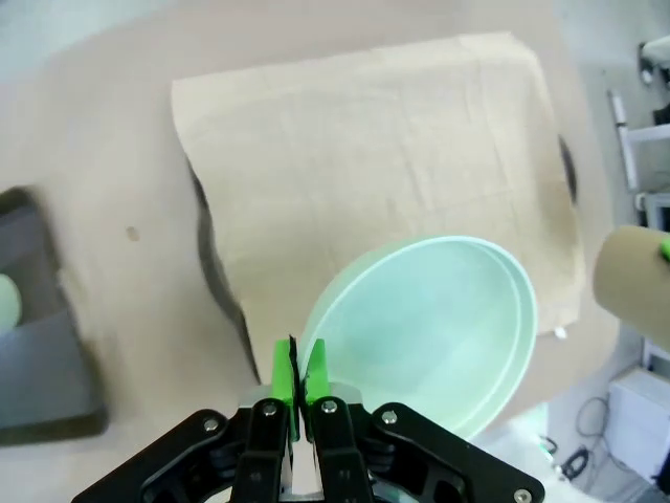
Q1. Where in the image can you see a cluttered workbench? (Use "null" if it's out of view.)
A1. null

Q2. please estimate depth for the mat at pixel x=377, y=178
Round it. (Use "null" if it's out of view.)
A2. about 37 cm

